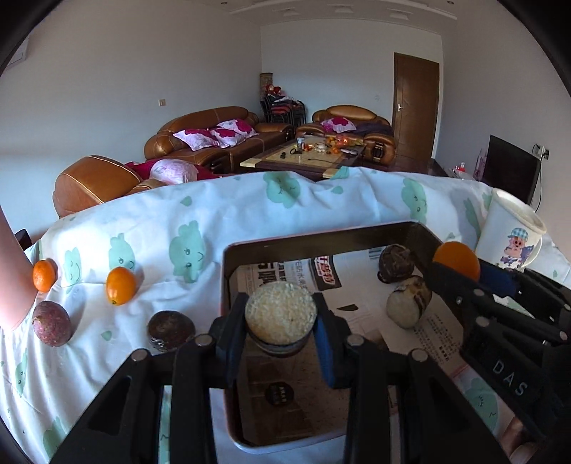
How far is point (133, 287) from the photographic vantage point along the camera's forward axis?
0.184m

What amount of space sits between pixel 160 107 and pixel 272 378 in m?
2.935

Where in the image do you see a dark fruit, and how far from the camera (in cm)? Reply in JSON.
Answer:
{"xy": [170, 329], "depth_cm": 13.9}

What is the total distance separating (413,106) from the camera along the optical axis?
2.874 m

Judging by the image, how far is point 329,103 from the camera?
345.7cm

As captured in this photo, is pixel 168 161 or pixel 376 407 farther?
pixel 168 161

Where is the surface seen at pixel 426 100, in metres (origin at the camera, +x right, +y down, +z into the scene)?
(2.726, -2.651, 2.685)

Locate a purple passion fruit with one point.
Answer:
(51, 323)

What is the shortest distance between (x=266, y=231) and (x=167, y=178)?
110.3cm

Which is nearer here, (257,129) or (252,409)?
(252,409)

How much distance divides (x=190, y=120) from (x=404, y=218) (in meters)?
2.813

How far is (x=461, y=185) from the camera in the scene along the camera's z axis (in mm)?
259

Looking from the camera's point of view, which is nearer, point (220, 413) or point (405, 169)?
point (220, 413)

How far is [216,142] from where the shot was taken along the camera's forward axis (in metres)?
2.139

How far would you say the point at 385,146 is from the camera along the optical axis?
267.3cm

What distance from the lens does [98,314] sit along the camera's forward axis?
16.1 cm

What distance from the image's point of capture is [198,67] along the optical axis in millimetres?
2201

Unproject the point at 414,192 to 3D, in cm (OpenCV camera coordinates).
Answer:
(17.7, -6.7, 24.0)

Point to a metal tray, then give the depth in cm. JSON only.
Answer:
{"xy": [321, 237], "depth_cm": 19.0}

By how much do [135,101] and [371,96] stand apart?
12.374ft
